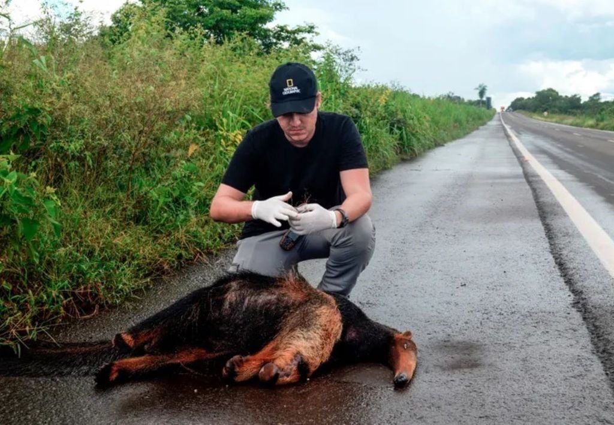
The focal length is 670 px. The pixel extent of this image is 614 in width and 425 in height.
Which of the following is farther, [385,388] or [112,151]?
[112,151]

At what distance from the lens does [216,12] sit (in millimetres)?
27469

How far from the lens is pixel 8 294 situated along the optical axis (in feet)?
13.0

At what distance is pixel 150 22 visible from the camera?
888 cm

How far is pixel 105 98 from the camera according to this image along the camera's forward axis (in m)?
5.52

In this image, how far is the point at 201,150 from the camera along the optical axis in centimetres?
714

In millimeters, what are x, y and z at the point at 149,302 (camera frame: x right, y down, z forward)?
(-1038, 593, 4410)

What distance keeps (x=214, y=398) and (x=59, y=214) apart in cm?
235

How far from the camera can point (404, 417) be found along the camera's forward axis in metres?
2.70

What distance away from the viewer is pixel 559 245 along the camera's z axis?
19.1 feet

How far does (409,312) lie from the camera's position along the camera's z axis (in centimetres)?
412

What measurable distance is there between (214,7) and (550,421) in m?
27.1

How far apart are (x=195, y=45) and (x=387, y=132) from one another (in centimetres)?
622

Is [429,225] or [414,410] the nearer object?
[414,410]

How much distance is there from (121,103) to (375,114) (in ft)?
30.7

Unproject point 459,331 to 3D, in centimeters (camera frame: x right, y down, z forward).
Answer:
(85, 67, 374)

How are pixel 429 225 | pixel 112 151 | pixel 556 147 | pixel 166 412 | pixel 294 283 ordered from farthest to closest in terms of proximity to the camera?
pixel 556 147 > pixel 429 225 > pixel 112 151 > pixel 294 283 > pixel 166 412

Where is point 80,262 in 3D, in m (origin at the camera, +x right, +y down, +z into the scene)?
(-1.51, 0.34, 4.45)

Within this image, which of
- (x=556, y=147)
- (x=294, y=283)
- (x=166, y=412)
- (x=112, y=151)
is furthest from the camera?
(x=556, y=147)

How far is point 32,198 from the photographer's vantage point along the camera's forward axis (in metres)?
3.49

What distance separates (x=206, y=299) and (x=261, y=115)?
5864mm

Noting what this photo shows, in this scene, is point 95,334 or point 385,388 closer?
point 385,388

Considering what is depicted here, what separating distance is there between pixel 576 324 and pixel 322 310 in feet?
5.12
